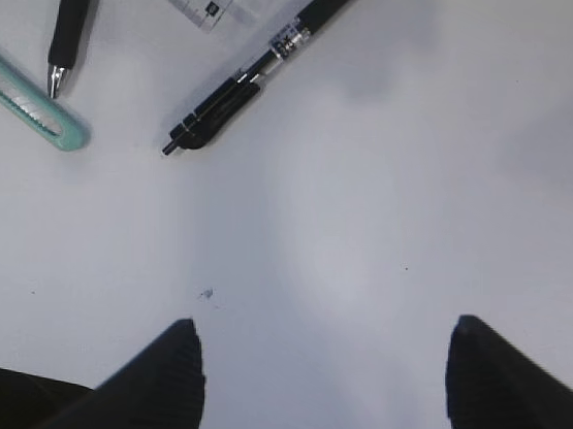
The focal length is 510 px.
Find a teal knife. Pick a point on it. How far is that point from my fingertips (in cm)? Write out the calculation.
Where the fingertips would meet: at (322, 332), depth ≈ 12.1 cm
Teal knife: at (36, 100), depth ≈ 24.8 cm
Forward = object depth - fingertip depth = 24.8 - 12.1 = 12.7 cm
Right of the fingertips ≈ -14.0 cm
Down from the fingertips ≈ -8.7 cm
Straight-line distance = √(forward² + right² + down²) = √(12.7² + (-14.0)² + (-8.7)²) = 20.8 cm
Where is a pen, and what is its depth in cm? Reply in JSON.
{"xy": [257, 70], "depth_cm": 24.7}
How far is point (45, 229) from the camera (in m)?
0.271
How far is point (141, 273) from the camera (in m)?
0.279
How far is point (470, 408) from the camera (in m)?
0.104
